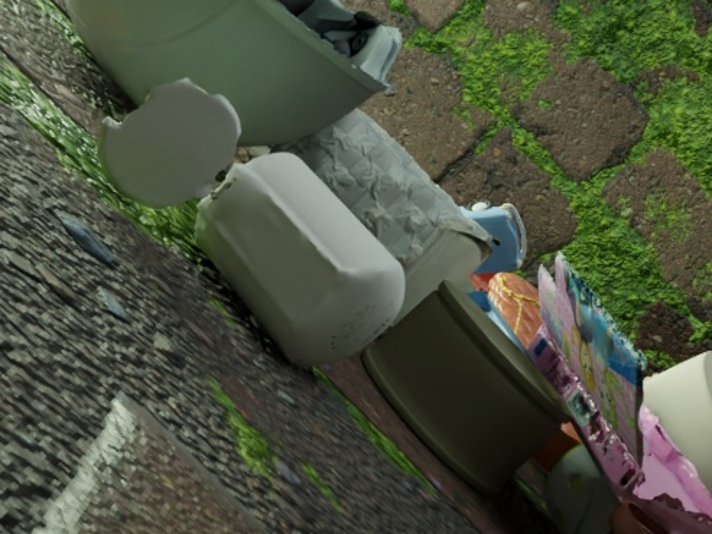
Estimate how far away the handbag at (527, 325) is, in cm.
118.9
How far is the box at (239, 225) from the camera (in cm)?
68.1
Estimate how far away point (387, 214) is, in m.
0.939
